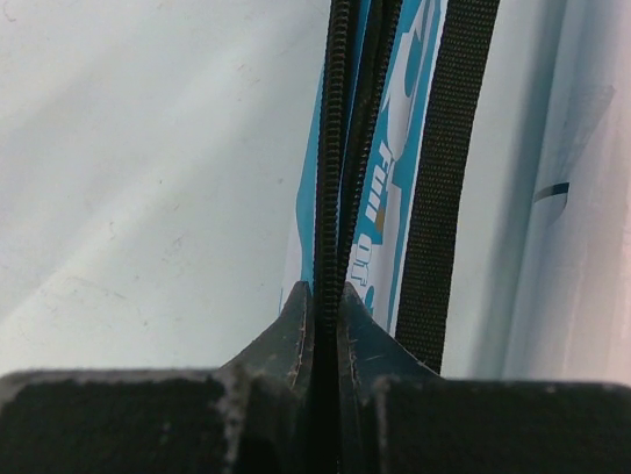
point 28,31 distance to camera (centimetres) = 30.0
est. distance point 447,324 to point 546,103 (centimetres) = 16.3
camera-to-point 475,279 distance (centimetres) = 26.9
